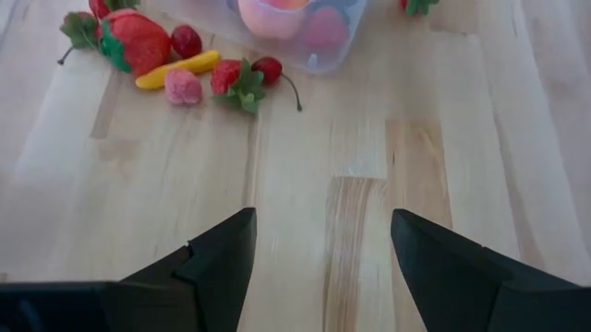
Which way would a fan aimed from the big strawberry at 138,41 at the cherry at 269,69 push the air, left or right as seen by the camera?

right

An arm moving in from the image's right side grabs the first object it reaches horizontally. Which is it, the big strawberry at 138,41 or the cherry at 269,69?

the cherry

